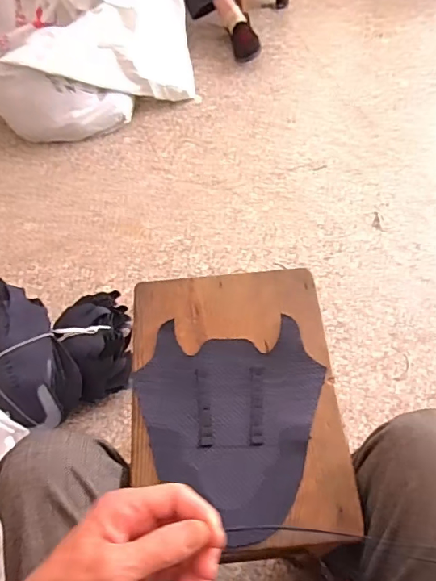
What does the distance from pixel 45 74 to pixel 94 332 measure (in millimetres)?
723

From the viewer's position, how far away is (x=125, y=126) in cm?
145.6

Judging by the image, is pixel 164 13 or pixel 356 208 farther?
pixel 164 13

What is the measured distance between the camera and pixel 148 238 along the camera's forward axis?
121.4cm

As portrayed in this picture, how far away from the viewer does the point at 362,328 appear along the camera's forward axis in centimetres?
102.7

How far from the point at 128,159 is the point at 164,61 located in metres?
0.31

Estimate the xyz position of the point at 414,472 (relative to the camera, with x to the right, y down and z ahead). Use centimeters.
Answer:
(18.1, 16.7, 40.5)

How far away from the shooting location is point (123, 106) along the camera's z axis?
1.43 m

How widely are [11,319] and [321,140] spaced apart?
0.96m

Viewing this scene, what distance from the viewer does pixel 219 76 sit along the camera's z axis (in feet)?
5.14

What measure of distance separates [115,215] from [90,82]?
38.9 cm

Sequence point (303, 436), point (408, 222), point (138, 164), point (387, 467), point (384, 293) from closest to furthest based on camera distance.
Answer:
point (387, 467) → point (303, 436) → point (384, 293) → point (408, 222) → point (138, 164)

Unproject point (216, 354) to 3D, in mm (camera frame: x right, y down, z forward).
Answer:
(-1, 77, 548)

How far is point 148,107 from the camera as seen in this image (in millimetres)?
1504

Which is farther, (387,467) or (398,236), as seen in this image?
(398,236)

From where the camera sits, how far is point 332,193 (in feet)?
4.15

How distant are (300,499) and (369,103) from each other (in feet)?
4.32

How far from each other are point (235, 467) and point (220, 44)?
5.054ft

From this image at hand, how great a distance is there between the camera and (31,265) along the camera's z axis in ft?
3.88

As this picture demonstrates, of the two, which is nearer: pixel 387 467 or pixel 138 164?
pixel 387 467

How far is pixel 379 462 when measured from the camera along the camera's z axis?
0.44 metres

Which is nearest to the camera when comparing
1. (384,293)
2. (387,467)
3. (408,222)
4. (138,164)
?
(387,467)

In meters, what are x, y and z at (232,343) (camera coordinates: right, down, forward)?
(0.019, 0.065, 0.556)
